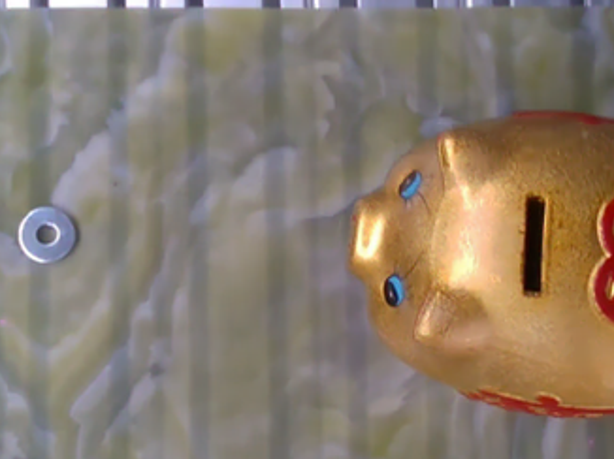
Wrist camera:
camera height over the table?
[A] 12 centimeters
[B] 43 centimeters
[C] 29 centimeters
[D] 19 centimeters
B
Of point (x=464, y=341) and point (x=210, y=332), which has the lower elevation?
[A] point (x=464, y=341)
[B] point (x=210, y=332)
B
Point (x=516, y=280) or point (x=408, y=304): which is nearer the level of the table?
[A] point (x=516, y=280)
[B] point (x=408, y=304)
B
